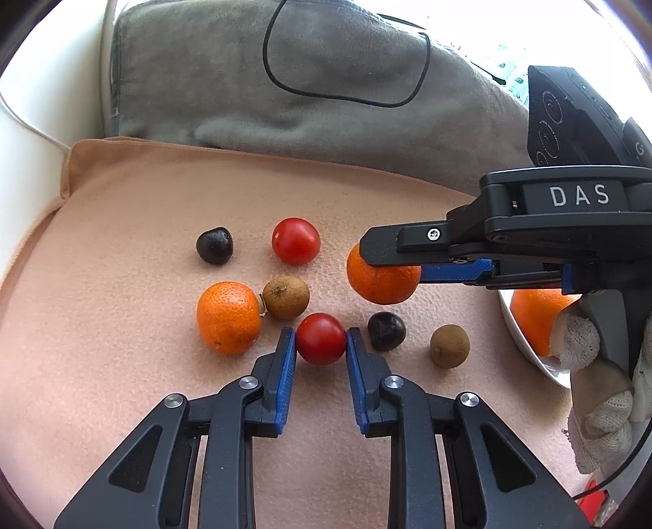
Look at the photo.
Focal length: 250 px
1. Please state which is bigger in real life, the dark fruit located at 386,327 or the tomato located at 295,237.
The tomato.
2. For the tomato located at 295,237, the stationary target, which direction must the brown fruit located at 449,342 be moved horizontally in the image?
Left.
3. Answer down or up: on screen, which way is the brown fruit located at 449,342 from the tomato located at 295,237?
Down.
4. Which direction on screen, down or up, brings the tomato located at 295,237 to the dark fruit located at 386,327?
Down.
